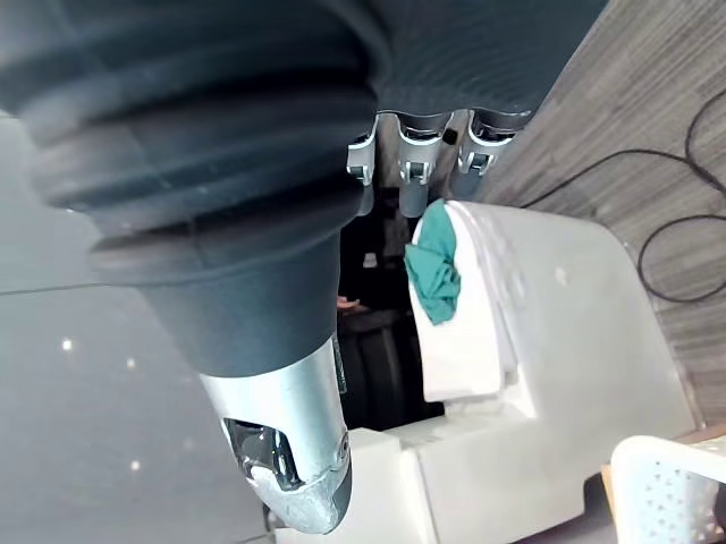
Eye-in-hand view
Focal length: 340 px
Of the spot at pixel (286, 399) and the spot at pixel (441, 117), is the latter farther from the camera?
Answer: yes
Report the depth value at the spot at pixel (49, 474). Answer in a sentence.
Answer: Judging by eye, the spot at pixel (49, 474) is 0.993 metres from the camera.
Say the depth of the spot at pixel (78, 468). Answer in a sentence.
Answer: Relative to the camera, the spot at pixel (78, 468) sits at a depth of 1.017 metres.
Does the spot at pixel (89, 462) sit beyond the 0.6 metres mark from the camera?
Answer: yes
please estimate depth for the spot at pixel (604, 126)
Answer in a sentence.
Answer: The spot at pixel (604, 126) is at a depth of 0.775 metres.
